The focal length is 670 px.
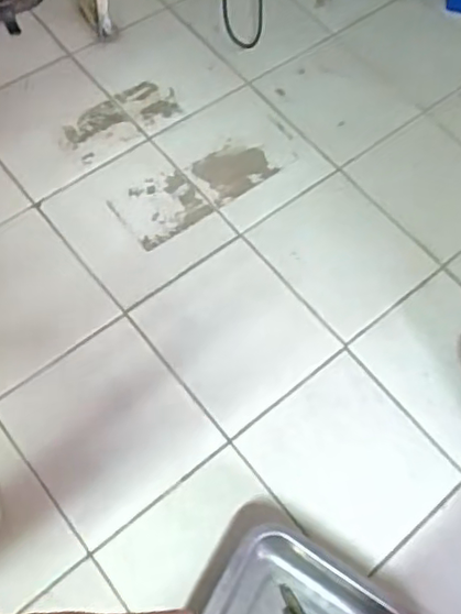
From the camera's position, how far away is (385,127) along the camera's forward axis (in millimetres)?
1001

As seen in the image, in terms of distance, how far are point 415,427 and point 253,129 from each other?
1.487ft

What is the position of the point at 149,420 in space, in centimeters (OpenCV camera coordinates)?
(-9.5, 13.0, 77.8)

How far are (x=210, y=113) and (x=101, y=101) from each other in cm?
15.9

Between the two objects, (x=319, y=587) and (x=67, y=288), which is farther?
(x=67, y=288)

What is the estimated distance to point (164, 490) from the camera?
0.748m

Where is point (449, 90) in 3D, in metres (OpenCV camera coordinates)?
(0.324, -0.326, 1.043)

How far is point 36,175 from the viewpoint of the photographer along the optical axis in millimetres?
874

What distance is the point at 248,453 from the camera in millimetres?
787

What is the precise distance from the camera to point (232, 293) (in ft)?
2.826

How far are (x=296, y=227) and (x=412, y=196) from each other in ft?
0.572

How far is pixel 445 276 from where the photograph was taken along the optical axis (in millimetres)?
919

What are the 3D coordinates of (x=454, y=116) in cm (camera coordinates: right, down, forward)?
(32.6, -28.3, 102.7)

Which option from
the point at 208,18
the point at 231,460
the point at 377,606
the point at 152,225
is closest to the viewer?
the point at 377,606

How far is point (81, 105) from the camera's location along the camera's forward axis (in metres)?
0.934

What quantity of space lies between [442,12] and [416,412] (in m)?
0.661

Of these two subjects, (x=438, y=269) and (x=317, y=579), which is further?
(x=438, y=269)

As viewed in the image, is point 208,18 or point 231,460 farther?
point 208,18

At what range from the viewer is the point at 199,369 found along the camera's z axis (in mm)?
823

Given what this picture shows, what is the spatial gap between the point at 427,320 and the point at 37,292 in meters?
0.488

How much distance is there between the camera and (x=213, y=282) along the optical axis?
863mm

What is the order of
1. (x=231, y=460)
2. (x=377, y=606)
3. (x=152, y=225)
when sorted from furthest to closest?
(x=152, y=225)
(x=231, y=460)
(x=377, y=606)

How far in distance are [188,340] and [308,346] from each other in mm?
146
